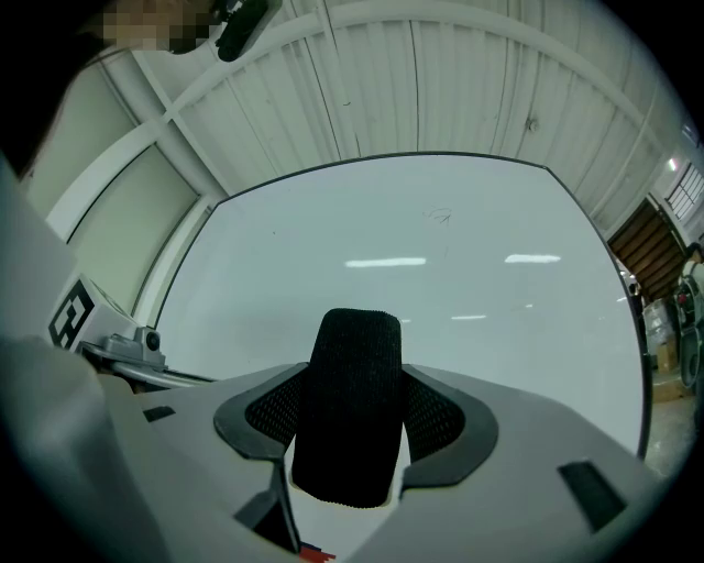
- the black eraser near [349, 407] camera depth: 8 centimeters
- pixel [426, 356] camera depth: 18 centimeters
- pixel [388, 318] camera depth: 10 centimeters
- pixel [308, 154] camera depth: 133 centimeters
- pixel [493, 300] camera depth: 18 centimeters
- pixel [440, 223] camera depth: 25 centimeters
